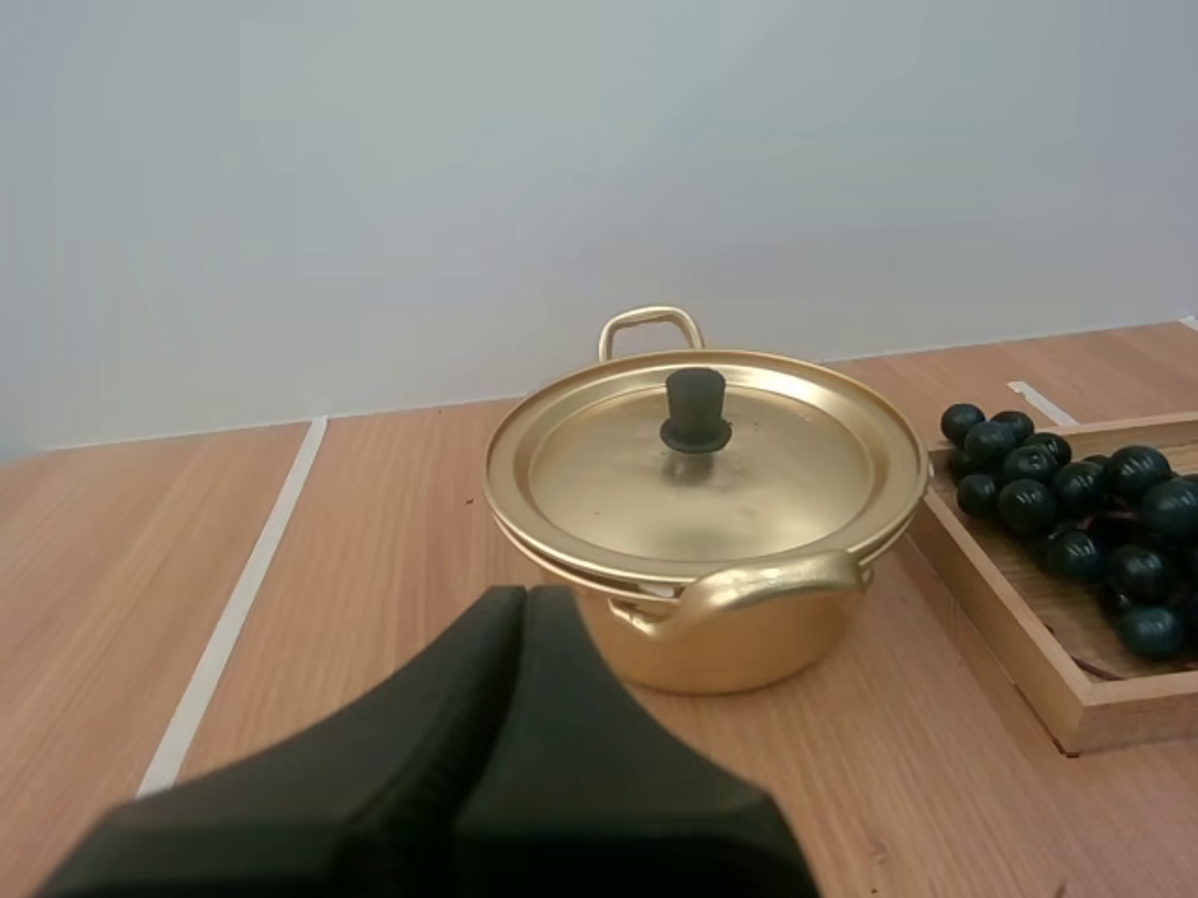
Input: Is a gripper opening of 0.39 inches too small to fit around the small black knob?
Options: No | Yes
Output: Yes
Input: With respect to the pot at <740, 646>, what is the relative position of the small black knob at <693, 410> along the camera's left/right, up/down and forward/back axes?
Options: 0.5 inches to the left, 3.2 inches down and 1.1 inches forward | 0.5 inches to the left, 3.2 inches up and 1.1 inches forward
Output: 0.5 inches to the left, 3.2 inches up and 1.1 inches forward
